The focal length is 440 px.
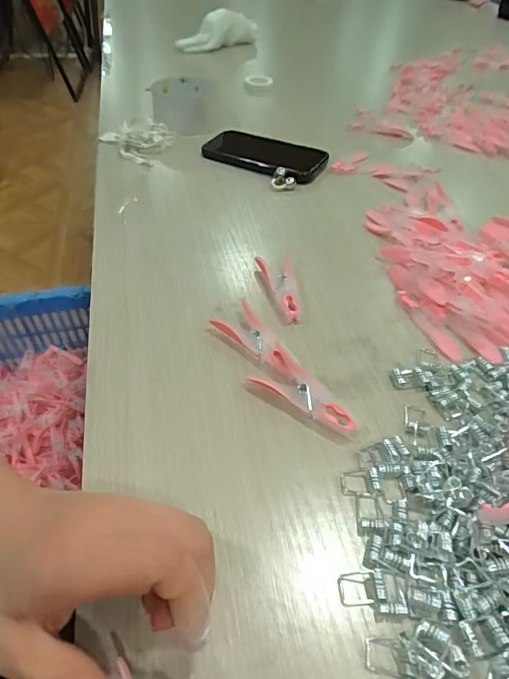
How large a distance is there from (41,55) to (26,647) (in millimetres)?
2478

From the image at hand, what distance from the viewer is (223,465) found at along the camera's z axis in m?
0.273

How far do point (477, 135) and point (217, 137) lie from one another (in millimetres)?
359

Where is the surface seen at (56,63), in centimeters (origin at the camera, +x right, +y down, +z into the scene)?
(-85.9, -119.6, 191.2)

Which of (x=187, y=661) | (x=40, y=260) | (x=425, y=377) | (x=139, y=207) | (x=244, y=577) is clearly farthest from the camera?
(x=40, y=260)

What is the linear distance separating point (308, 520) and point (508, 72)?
101.5 centimetres

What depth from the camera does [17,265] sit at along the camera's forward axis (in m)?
1.387

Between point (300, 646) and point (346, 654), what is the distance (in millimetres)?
22

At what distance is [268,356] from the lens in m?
0.316

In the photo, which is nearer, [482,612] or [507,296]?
[482,612]

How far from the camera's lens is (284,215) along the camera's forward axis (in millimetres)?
469

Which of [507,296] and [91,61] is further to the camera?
[91,61]

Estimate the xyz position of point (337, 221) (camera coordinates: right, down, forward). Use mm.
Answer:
(87, -124, 463)

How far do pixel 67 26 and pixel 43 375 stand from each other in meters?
1.828

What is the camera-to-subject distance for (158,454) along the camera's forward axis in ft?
0.912

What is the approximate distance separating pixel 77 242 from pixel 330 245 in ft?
3.804

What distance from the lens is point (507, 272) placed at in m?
0.387

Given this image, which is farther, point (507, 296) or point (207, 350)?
point (507, 296)

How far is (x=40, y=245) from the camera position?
142.8 centimetres

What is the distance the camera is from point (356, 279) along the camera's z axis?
1.339 feet

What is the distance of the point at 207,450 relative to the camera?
281 mm

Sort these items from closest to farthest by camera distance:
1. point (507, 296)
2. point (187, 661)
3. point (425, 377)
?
1. point (187, 661)
2. point (425, 377)
3. point (507, 296)

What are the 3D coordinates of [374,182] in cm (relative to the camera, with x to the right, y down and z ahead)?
(13.9, -18.1, 50.9)
